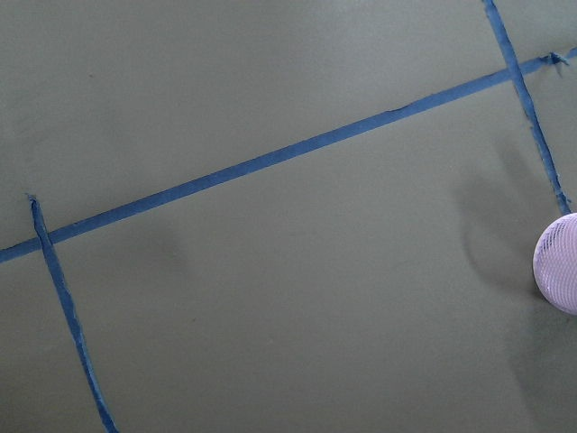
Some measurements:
Q1. What depth would a depth sensor at the camera report for the point at (408, 31) (cm)? Tell me briefly.
A1. Looks like 34.1 cm.

Q2. The point at (506, 96) from the point at (251, 105), distance (cm)? Tell me briefly.
A2. Estimated: 20.8 cm.

Q3. What's the camera depth reading for the point at (9, 300) (cm)? Tell me briefly.
A3. Roughly 32.9 cm.

Q4. What's the distance to the point at (506, 96) from the camera position (cm)? Tell me briefly.
A4. About 34.2 cm from the camera.

Q5. please estimate depth for the point at (246, 130)
(Unit: cm) Tell me briefly.
A5. The camera is 33.6 cm from the point at (246, 130).

Q6. what is distance of the point at (251, 105) to the camera
(Unit: cm) Tell me briefly.
A6. I'd say 33.7 cm.

Q7. Range to the point at (319, 198) (cm)? Tell me briefly.
A7. Close to 33.6 cm.

